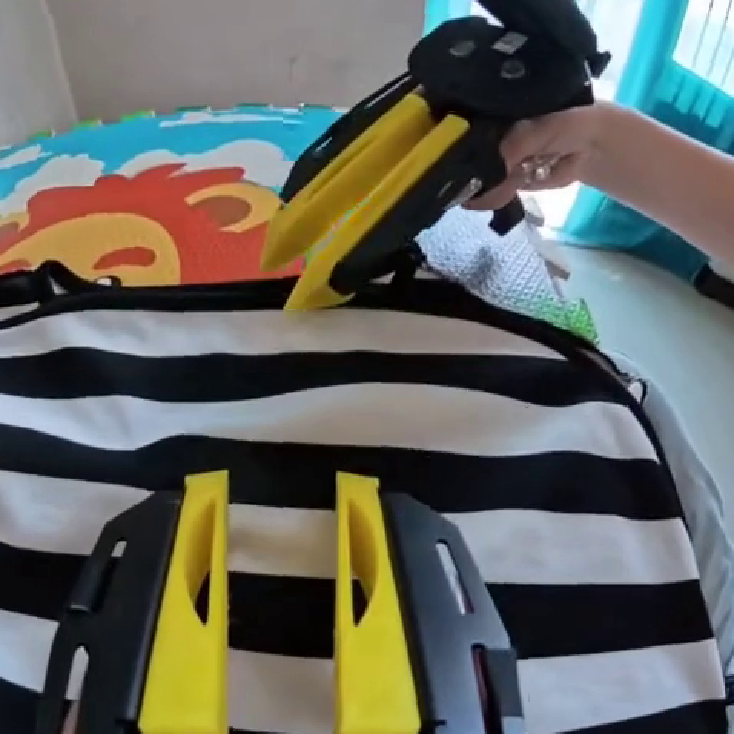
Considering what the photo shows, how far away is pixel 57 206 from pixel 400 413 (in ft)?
1.488

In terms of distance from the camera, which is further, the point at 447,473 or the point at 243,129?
the point at 243,129

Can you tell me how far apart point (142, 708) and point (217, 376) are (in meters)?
0.230

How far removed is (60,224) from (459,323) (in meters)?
0.409

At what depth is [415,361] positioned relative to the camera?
0.289 meters

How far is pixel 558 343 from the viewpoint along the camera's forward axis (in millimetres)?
328

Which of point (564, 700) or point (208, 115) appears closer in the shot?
point (564, 700)

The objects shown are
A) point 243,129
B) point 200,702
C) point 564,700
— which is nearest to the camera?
point 200,702

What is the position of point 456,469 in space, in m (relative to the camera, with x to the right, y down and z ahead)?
(0.053, 0.056, 0.243)

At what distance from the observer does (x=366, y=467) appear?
232mm

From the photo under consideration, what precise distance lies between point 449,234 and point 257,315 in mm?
190

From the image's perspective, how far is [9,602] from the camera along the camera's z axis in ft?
0.475

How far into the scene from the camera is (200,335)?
28.7 cm

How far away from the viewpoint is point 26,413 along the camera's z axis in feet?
0.726

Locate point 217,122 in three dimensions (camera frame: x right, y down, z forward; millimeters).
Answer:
(-189, -351, 545)

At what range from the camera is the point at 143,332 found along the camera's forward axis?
0.281 meters

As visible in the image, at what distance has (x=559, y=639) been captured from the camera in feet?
0.615

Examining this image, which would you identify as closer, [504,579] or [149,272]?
[504,579]

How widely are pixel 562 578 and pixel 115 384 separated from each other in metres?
0.294

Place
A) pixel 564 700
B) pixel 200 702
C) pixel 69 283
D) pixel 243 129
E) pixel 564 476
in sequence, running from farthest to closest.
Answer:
pixel 243 129, pixel 69 283, pixel 564 476, pixel 564 700, pixel 200 702

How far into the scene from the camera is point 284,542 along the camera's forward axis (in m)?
0.196

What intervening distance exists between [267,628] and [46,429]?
0.600 ft

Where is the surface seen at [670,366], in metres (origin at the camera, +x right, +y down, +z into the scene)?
(1.296, -0.072, 1.651)
